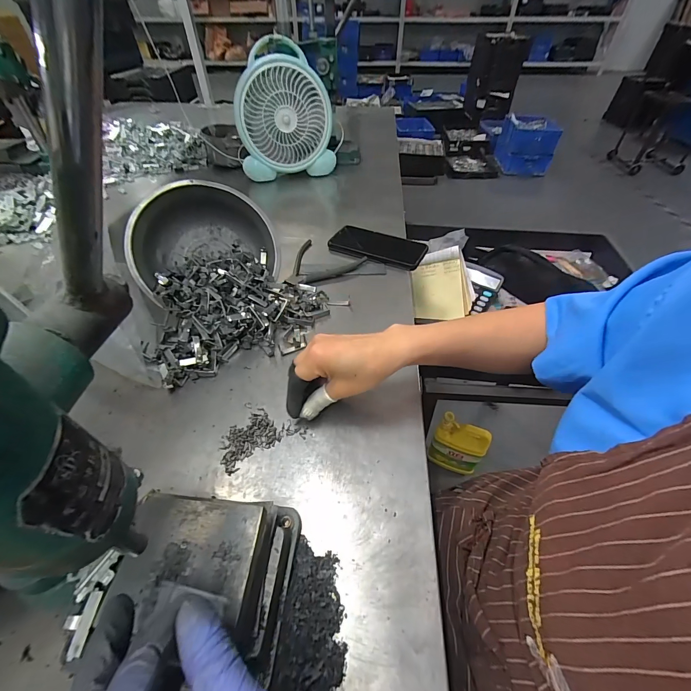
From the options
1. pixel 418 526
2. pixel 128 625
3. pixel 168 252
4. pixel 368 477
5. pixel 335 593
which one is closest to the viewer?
pixel 128 625

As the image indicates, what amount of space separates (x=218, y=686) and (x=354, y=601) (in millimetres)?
135

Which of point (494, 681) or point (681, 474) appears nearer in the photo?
point (681, 474)

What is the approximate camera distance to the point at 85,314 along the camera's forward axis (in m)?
0.149

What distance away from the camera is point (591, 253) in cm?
77.9

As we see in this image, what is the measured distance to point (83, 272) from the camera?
13.8 centimetres

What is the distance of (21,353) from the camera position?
12.2 cm

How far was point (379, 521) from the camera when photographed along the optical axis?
0.912 feet

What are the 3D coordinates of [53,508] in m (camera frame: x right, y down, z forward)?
(-0.094, 0.053, 0.105)

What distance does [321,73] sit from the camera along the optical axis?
0.738 meters

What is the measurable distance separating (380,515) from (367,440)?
0.072 metres

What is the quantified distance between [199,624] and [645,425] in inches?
10.59

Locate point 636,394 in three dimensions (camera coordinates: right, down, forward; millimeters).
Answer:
(186, 31, 209)

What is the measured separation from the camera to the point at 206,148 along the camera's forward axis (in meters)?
0.879

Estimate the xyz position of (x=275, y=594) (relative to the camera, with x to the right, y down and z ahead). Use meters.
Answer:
(-0.048, 0.172, 0.226)

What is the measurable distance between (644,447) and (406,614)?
19.3 centimetres

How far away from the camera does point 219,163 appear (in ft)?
2.797

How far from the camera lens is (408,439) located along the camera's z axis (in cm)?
33.0

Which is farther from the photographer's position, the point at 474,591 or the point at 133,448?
the point at 133,448

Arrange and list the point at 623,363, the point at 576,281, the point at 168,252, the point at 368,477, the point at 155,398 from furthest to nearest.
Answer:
the point at 576,281 → the point at 168,252 → the point at 155,398 → the point at 368,477 → the point at 623,363

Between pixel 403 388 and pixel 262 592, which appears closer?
pixel 262 592

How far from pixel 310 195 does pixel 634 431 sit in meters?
0.780

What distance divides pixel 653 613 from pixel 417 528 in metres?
0.151
